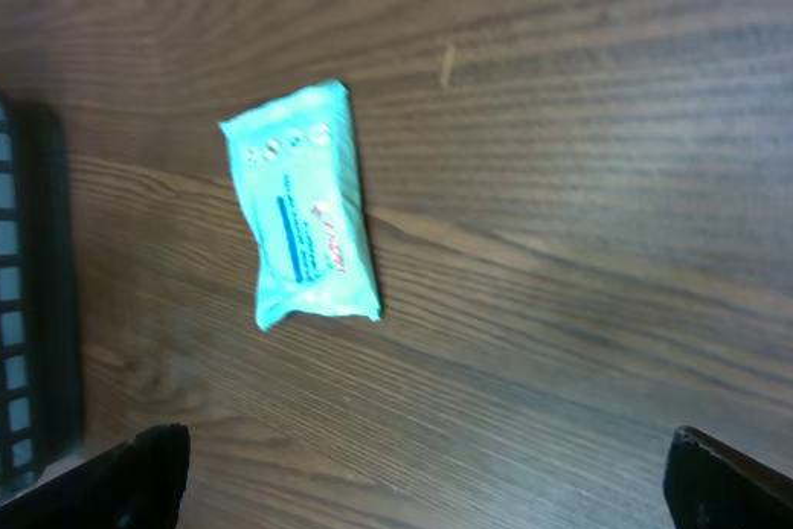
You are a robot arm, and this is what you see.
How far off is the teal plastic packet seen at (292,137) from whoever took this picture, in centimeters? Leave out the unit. 27.5
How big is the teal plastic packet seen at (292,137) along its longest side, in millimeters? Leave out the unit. 124
